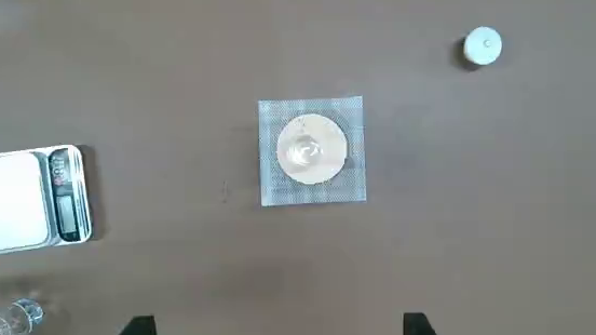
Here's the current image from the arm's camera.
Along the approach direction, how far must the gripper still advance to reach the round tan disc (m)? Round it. 0.35 meters
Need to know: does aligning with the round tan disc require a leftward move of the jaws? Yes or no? no
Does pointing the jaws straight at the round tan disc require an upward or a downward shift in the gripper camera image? up
